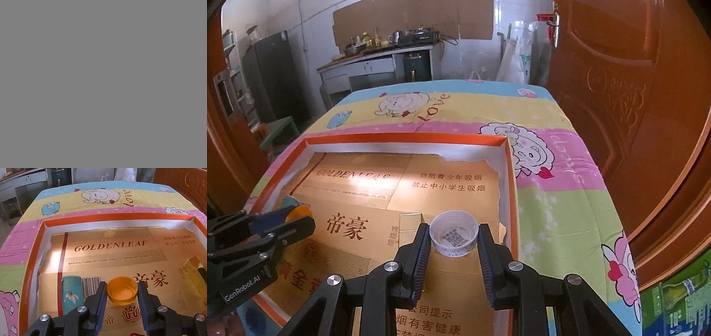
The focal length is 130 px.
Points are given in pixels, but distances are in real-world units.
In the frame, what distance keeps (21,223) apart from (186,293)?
13.93 inches

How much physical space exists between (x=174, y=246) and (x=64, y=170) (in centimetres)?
163.6

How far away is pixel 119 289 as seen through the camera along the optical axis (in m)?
0.12

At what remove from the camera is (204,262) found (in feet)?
0.54

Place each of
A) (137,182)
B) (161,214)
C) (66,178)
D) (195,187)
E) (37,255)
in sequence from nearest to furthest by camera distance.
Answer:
1. (37,255)
2. (161,214)
3. (137,182)
4. (195,187)
5. (66,178)

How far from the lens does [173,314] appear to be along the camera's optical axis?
0.214 ft

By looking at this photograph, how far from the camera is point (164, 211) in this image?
280 mm

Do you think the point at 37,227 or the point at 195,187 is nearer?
the point at 37,227

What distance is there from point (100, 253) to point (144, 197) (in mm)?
255

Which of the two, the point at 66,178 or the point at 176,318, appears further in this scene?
the point at 66,178

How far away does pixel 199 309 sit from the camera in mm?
118

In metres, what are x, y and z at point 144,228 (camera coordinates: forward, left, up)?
(0.222, -0.075, 0.043)

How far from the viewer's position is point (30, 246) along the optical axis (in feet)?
0.66

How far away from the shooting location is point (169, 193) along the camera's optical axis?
38.5 centimetres

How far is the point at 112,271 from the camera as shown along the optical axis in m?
0.16

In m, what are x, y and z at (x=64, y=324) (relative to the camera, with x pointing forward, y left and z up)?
(0.071, 0.028, -0.047)

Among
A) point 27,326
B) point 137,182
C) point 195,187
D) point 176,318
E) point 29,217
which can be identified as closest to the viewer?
point 176,318

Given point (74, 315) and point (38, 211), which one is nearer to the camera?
point (74, 315)

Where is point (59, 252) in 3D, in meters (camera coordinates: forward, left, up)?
(0.186, 0.068, -0.001)

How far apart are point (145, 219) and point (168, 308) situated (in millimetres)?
176

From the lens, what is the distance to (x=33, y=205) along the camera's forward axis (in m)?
0.32

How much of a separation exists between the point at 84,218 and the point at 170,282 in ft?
0.54

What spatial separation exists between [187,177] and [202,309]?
30.21 inches
